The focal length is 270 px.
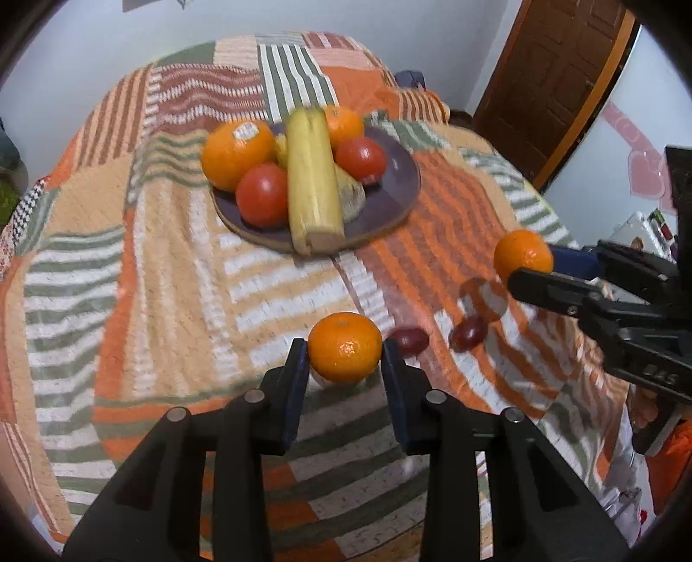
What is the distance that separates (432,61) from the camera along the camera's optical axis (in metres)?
1.22

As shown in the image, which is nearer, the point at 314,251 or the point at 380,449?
the point at 380,449

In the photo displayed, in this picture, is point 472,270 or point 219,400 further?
point 472,270

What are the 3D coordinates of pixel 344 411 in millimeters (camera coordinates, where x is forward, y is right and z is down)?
(130, -1, 71)

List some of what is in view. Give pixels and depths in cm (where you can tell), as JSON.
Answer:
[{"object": "wooden door", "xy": [549, 74]}, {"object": "dark plate", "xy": [398, 203], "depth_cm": 21.3}, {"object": "tangerine", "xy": [345, 342], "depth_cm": 10.6}]

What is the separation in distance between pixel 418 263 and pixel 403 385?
4.67 inches

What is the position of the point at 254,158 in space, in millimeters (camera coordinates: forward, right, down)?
(180, -71, -92)

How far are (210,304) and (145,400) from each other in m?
0.08

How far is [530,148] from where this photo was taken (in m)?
1.41

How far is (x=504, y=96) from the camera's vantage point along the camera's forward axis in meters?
1.37

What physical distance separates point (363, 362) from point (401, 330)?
0.176 feet

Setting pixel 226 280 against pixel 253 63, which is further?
pixel 253 63

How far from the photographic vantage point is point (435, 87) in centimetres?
144.5

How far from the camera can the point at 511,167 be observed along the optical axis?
34.7 centimetres

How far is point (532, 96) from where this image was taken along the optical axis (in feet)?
3.87

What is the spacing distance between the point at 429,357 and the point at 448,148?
0.898 ft

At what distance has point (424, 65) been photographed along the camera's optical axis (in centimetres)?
123.6

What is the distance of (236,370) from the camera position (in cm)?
14.1
